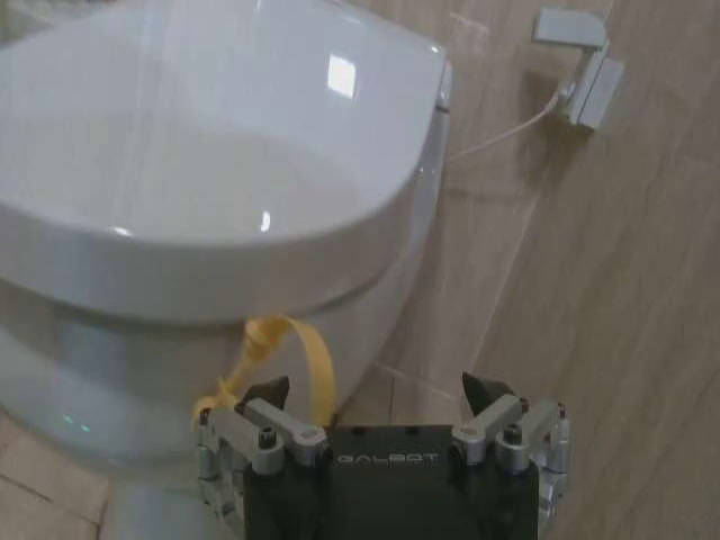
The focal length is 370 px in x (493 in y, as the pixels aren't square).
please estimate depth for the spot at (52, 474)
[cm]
Roughly 50.6 centimeters.

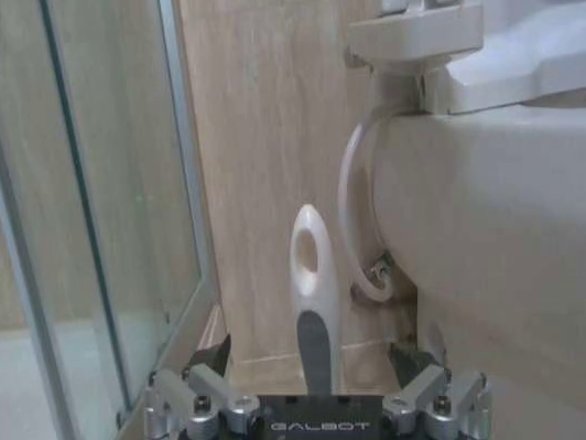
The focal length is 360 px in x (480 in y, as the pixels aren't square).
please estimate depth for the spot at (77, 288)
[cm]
Roughly 38.1 centimeters.

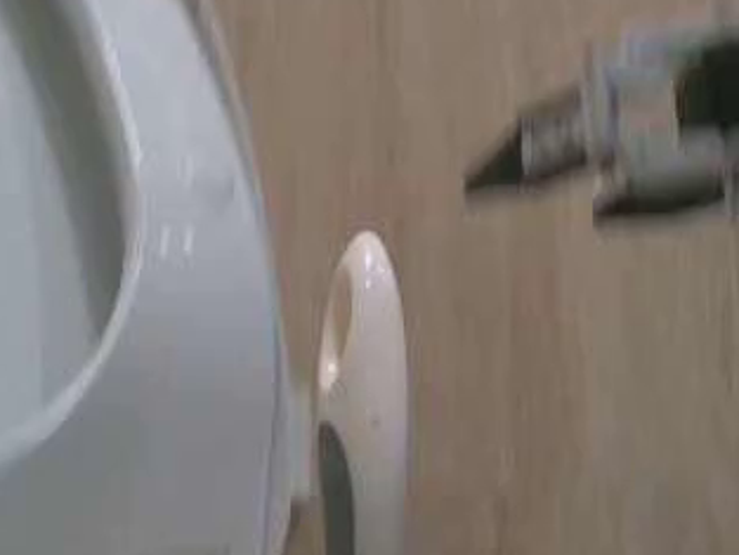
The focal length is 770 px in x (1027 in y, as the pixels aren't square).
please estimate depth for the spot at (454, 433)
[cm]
Roughly 76.7 centimeters.

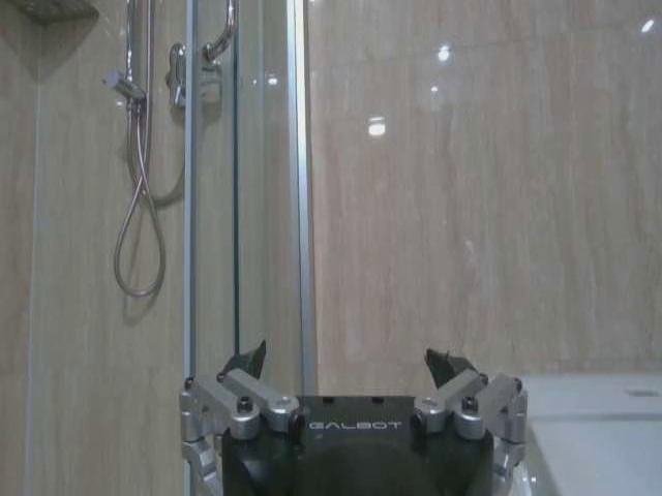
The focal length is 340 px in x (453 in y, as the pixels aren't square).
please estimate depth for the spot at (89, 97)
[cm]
Roughly 102.5 centimeters.

